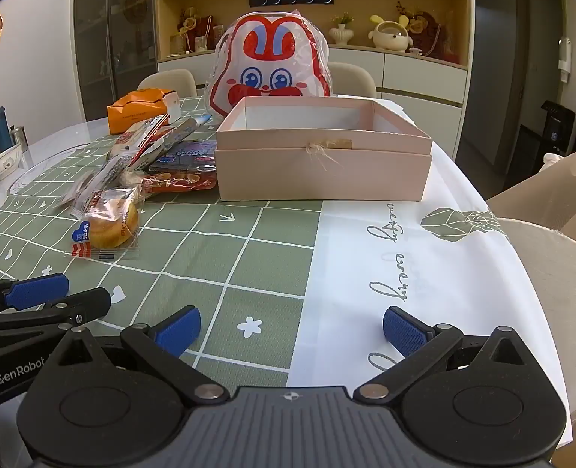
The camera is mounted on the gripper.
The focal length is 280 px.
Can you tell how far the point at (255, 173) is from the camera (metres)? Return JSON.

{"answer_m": 0.241}

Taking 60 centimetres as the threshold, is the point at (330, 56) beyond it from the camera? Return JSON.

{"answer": true}

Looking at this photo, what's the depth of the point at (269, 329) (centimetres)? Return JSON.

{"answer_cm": 14.6}

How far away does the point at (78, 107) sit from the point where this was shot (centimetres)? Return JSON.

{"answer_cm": 153.9}

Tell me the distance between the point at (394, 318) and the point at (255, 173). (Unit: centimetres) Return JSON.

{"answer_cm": 17.1}

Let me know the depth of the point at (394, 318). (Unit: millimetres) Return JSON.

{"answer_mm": 119}

